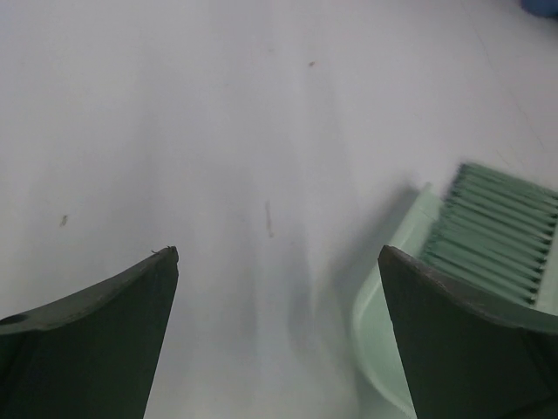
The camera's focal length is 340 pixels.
**Does the spot at x=523, y=227 lie beyond 0.3 m of the camera?
1) No 2) Yes**
1

**Can you measure the spot at x=296, y=235 to the spot at x=96, y=298?
1) 0.302 m 2) 0.438 m 3) 0.208 m 4) 0.143 m**
4

**Can you tell how far the spot at x=22, y=364 is from the camera?
1) 0.062 m 2) 0.236 m 3) 0.151 m 4) 0.096 m**
1

